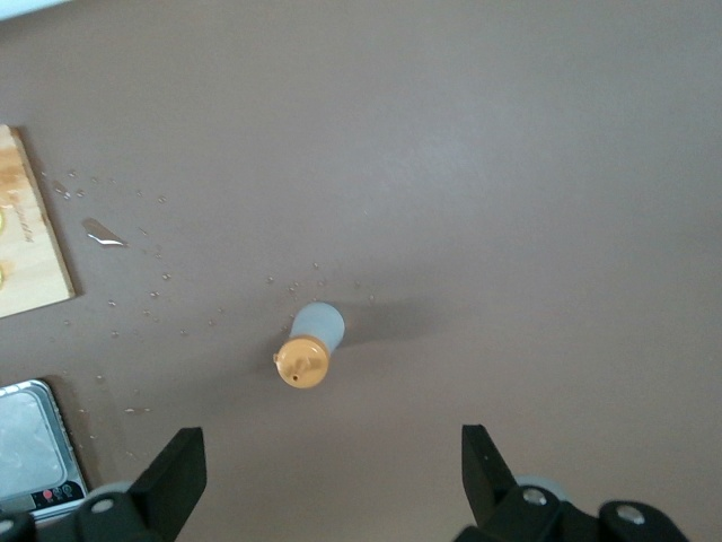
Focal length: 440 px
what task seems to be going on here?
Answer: some kind of food prep, maybe
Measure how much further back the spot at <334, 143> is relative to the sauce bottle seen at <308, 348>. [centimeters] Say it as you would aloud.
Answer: thirteen centimetres
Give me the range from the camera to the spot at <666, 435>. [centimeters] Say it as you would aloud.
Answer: sixty-two centimetres
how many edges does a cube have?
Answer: a cube has 12 edges.
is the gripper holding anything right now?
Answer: no, its black fingers are open with nothing between them.
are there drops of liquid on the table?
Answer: yes, quite a few
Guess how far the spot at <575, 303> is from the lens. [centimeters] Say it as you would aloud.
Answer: sixty centimetres
